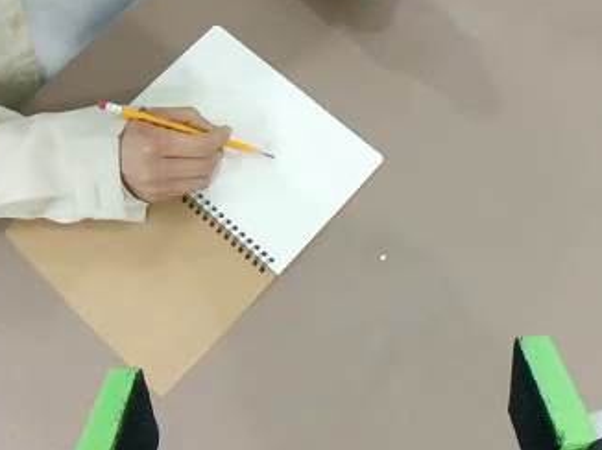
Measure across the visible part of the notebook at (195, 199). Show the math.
Actual size ≈ 28.1 cm
Edge pixels: (81, 318), (301, 91)
Size in the image = √((301 − 81)² + (318 − 91)²) = 316 px
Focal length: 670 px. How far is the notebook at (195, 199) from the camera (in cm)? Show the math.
Depth = focal length × actual size ÷ size in the image = 670 × 28.1 ÷ 316 = 59.6 cm
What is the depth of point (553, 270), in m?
0.545
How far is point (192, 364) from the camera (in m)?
0.533
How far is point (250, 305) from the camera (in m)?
0.547
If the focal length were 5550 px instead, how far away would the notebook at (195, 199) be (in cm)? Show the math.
Depth = focal length × actual size ÷ size in the image = 5550 × 28.1 ÷ 316 = 493.5 cm
